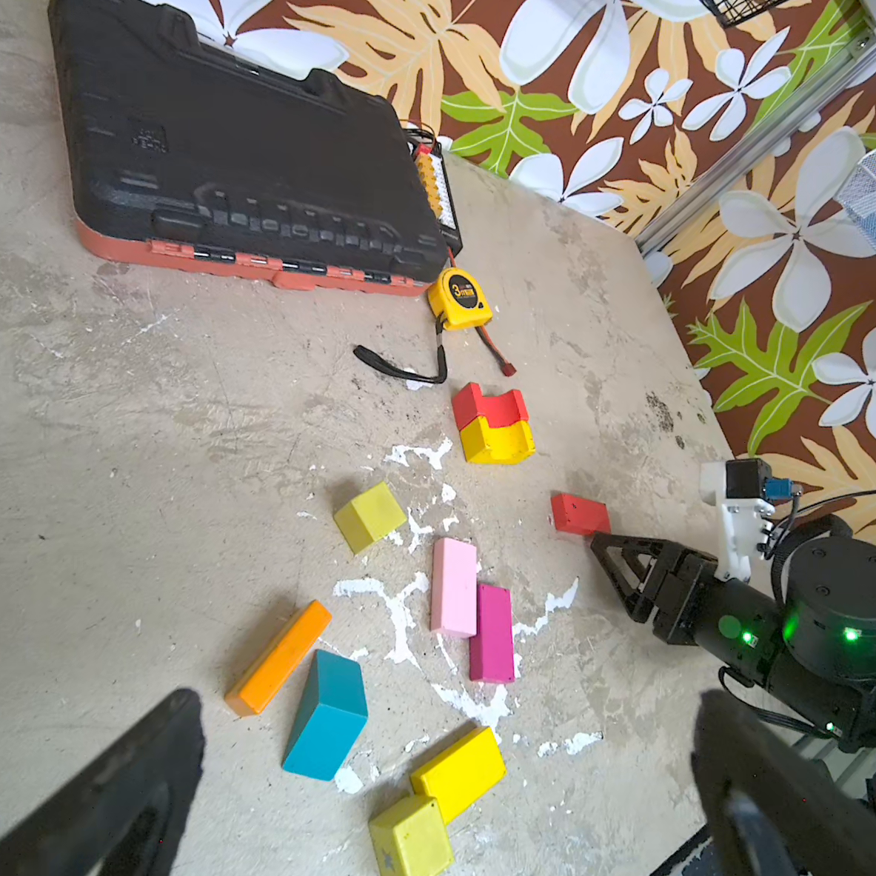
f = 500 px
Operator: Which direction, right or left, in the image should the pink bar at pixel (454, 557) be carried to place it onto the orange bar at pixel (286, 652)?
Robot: left
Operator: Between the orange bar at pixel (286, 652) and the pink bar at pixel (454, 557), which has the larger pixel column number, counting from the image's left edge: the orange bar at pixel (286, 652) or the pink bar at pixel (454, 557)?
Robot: the pink bar
